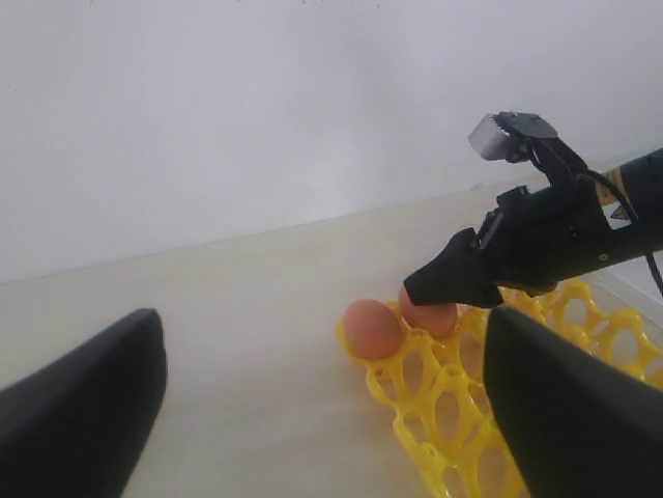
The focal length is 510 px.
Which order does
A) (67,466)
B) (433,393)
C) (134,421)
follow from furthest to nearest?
(433,393) > (134,421) > (67,466)

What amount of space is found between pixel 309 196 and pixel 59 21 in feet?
1.141

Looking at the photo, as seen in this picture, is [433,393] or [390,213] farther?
[390,213]

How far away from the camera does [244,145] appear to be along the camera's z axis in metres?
0.649

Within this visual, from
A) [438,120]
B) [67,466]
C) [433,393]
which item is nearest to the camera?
[67,466]

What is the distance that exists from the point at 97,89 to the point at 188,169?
0.436 ft

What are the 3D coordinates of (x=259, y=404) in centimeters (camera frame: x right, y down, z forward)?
(-5.7, 14.4, 41.4)

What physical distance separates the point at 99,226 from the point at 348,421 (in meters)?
0.428

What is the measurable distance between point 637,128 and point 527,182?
19.1 centimetres

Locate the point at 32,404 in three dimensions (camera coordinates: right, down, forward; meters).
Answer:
(-0.043, 0.026, 0.075)

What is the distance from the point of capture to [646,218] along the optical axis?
0.288 metres

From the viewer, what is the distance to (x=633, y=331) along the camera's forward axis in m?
0.391

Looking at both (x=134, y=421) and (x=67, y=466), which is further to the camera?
(x=134, y=421)

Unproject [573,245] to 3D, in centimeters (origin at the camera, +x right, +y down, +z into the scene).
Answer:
(14.9, 1.2, 31.3)

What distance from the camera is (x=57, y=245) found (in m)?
0.644

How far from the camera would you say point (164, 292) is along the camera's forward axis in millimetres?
596

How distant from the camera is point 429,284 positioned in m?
0.397

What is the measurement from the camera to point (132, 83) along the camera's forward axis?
0.584 meters

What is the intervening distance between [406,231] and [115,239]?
1.239 feet

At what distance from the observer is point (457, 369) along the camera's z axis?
1.146ft

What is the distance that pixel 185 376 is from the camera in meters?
0.455

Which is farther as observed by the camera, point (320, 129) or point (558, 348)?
point (320, 129)

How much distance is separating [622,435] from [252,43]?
23.39 inches
